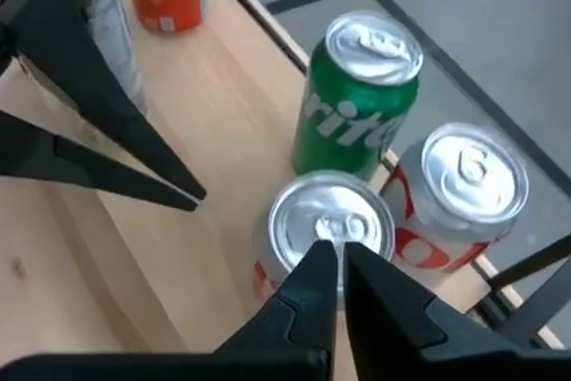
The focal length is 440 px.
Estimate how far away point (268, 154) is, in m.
0.34
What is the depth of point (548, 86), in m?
1.72
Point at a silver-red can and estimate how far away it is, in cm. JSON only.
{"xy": [457, 187], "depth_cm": 20.2}
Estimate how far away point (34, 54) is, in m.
0.12
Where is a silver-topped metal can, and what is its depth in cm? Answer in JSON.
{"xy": [329, 207], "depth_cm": 18.8}
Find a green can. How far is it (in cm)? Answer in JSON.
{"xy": [367, 54], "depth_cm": 23.2}
